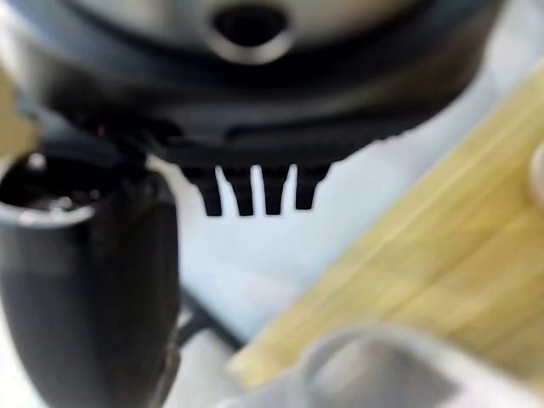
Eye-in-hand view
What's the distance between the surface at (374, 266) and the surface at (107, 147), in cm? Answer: Estimated: 27.5 cm.
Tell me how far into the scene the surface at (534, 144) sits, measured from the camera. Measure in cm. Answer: Around 21.3 cm.
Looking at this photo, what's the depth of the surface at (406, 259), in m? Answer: Somewhere near 0.263 m.
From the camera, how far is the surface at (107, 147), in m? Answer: I'd say 0.065 m.
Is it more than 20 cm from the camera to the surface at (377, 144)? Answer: Yes.
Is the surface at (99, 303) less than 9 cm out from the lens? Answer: Yes.
